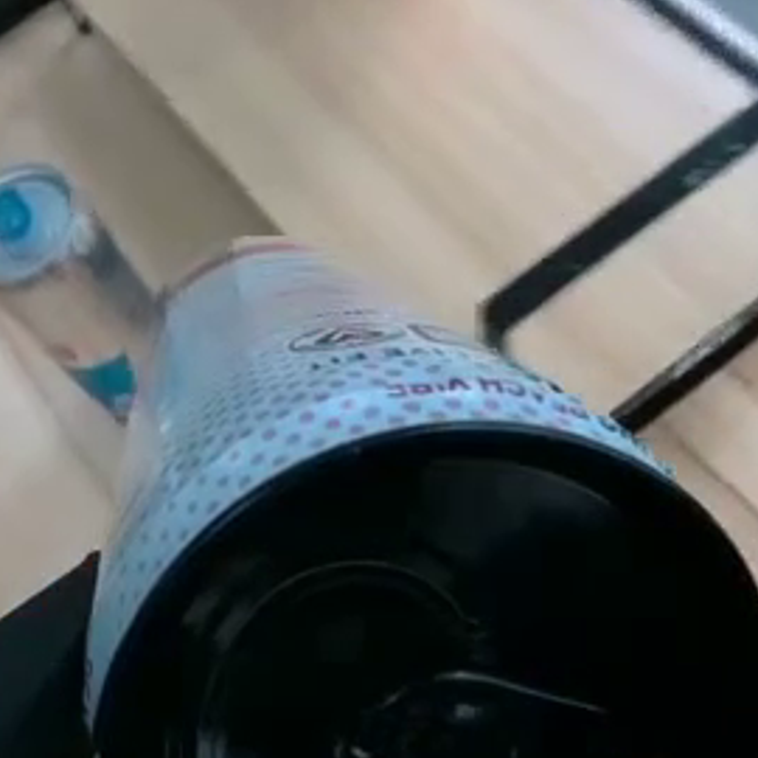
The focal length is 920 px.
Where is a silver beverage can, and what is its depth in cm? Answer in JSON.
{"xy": [32, 248], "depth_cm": 32.8}
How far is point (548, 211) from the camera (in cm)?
38.7
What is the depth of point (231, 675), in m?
0.074
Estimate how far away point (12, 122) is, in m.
0.537
